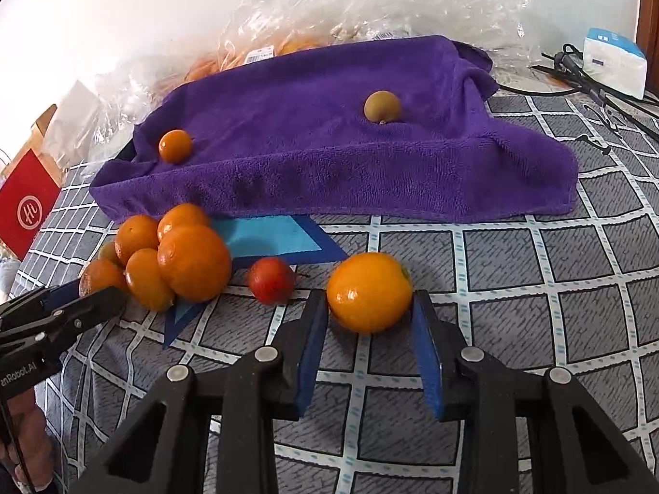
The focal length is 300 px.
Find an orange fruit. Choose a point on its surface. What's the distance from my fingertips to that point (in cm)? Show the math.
Where the fingertips would meet: at (370, 306), depth ≈ 12.9 cm
Orange fruit: at (369, 289), depth ≈ 10.6 cm
Ahead = object depth - fingertip depth = 10.6 - 12.9 = -2.3 cm
Right of the fingertips ≈ -0.1 cm
Down from the fingertips ≈ -1.3 cm
Distance = sqrt(ahead^2 + right^2 + down^2) = sqrt((-2.3)^2 + (-0.1)^2 + (-1.3)^2) = 2.6 cm
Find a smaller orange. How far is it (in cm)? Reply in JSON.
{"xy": [176, 146], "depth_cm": 21.7}
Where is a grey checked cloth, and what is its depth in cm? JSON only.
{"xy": [613, 289], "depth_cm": 10.6}
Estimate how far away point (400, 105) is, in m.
0.201
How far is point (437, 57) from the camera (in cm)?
24.7
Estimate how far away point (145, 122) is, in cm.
24.9
